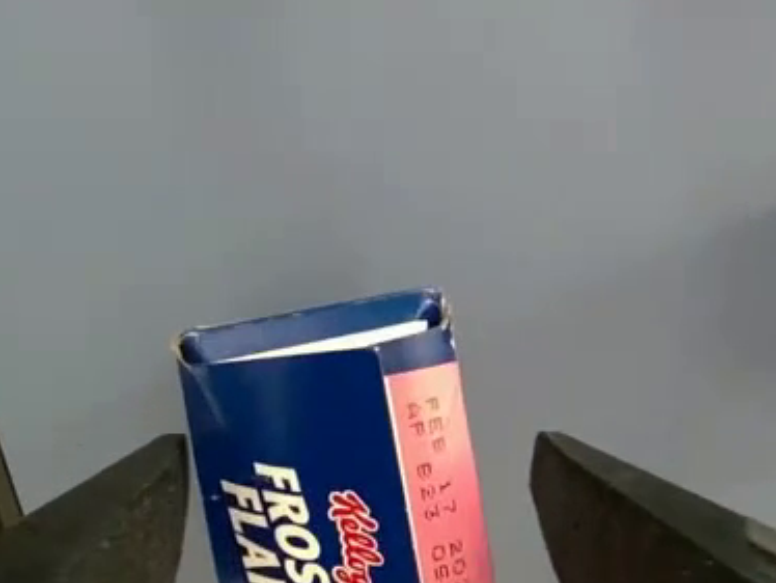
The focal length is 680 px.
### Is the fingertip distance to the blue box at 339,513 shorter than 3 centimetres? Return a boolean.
True

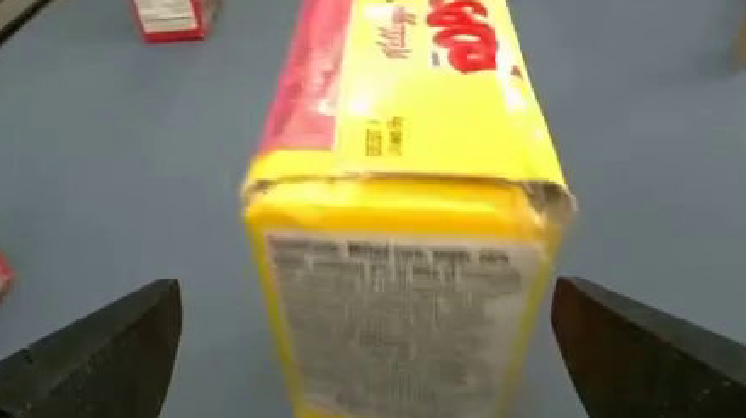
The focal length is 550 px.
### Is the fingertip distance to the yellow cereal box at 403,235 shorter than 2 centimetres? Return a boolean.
False

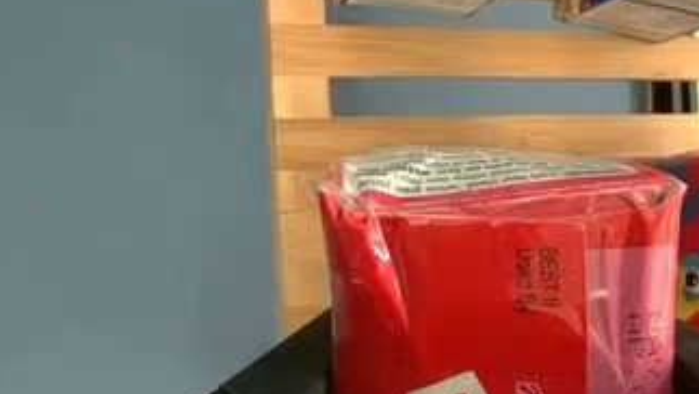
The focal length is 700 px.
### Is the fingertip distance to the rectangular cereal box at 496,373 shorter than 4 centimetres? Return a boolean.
True

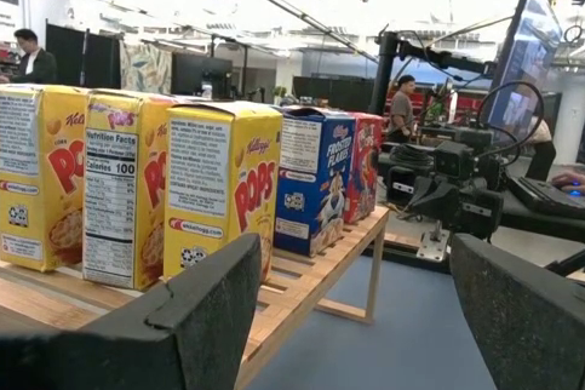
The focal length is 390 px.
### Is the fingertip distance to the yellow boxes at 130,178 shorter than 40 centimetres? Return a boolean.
True

